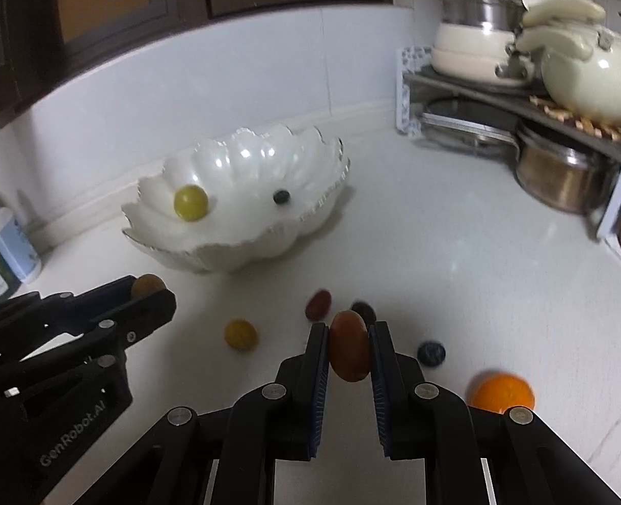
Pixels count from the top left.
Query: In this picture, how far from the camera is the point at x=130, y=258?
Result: 37.6 cm.
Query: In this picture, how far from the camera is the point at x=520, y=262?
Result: 27.6 cm.
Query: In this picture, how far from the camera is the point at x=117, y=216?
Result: 47.2 cm.
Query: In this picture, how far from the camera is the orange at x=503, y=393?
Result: 15.7 cm.
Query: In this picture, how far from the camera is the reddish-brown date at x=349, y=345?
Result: 10.7 cm.
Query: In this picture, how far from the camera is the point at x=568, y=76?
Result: 23.1 cm.
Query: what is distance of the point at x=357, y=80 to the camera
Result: 50.0 cm.
